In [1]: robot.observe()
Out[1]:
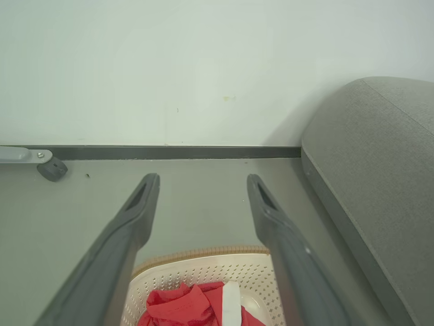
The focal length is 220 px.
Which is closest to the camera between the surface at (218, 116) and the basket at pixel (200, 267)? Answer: The basket at pixel (200, 267)
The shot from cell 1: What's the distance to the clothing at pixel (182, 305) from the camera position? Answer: 13.5 inches
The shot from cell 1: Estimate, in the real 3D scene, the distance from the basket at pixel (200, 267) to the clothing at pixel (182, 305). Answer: 2.4 inches
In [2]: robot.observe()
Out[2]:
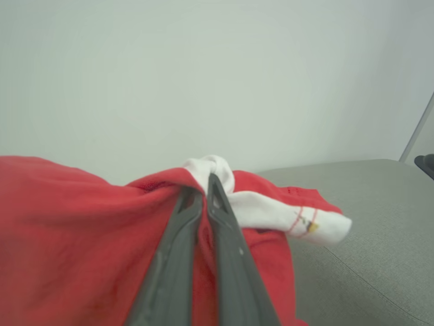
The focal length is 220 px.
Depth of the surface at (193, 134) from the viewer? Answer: 22.2 inches
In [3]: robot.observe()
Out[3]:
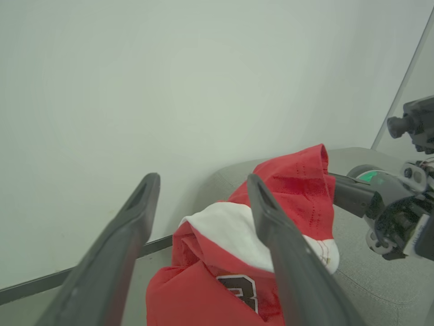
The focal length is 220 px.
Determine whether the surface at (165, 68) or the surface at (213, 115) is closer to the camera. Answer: The surface at (165, 68)
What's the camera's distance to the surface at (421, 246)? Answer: 6.3 inches
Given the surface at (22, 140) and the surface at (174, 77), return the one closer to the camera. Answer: The surface at (22, 140)
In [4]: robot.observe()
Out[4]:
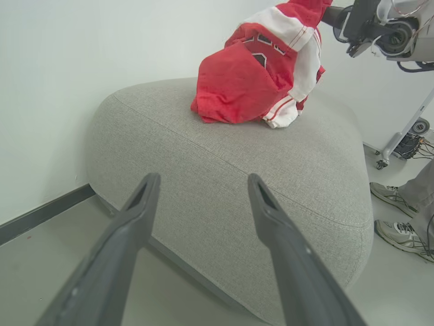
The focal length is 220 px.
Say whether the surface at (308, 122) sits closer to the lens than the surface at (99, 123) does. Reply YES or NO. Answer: NO
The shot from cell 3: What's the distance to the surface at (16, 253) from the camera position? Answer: 18.1 inches
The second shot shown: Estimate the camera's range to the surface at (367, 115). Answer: 39.2 inches
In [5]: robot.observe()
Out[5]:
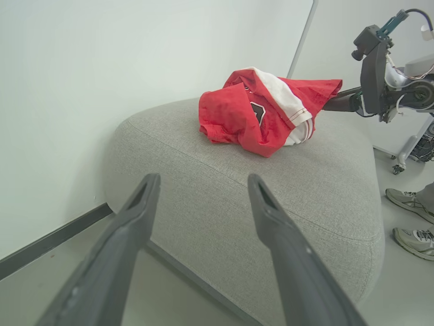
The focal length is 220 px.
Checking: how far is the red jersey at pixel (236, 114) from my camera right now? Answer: 14.3 inches
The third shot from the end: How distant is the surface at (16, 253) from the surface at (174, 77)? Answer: 21.3 inches
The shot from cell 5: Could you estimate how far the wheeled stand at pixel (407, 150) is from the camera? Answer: 57.3 inches
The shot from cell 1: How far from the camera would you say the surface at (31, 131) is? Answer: 18.8 inches
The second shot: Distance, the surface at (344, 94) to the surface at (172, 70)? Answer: 26.4 inches
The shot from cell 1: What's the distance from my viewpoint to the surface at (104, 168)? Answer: 22.2 inches
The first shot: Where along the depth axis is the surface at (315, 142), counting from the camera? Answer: 23.1 inches
